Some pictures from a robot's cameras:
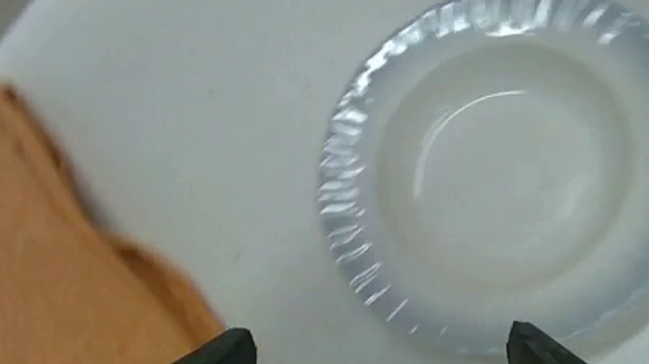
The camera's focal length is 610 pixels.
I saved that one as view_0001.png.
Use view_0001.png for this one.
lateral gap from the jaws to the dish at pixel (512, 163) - 6.3 cm right.
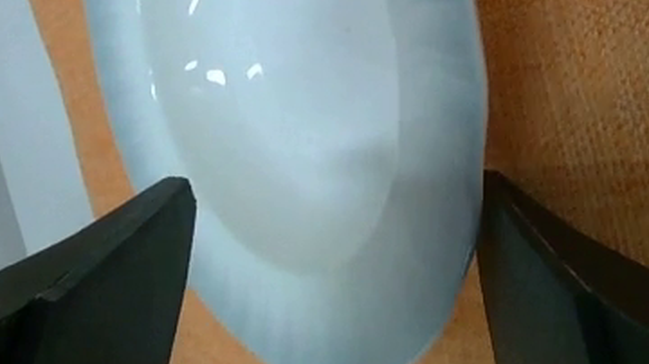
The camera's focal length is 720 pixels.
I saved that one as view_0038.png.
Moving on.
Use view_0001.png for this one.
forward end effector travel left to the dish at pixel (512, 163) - 16.1 cm.
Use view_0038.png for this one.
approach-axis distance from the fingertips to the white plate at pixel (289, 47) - 6.5 cm.
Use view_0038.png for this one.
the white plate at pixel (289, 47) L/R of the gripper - Left.
